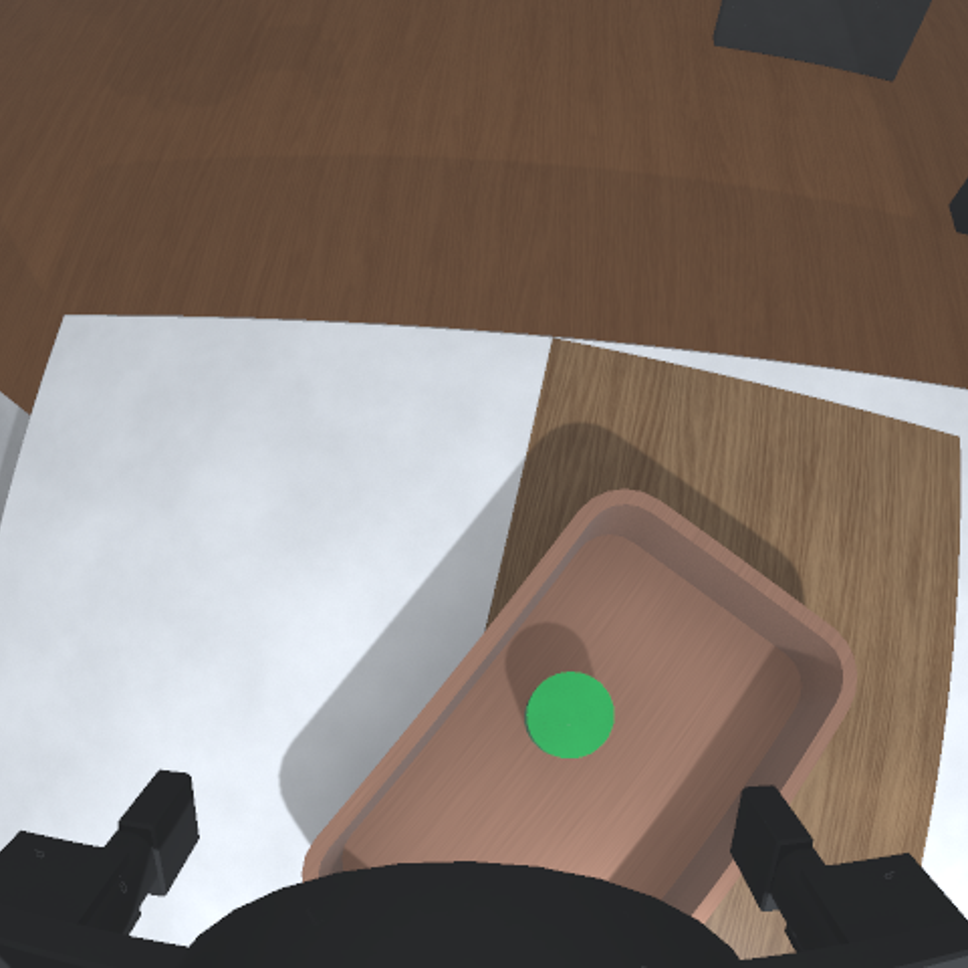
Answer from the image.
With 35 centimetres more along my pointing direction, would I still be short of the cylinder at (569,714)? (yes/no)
no
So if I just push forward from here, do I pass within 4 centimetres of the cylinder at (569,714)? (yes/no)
no
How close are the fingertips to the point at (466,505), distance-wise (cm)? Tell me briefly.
Measured from the fingertips, the point at (466,505) is 27.9 centimetres away.
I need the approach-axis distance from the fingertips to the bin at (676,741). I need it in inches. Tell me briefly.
The approach-axis offset between the TCP and the bin at (676,741) is 8.7 inches.
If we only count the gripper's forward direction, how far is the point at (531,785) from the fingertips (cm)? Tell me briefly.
The axial distance from the jaws to the point at (531,785) is 21.4 centimetres.
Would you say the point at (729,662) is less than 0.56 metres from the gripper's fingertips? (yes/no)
yes
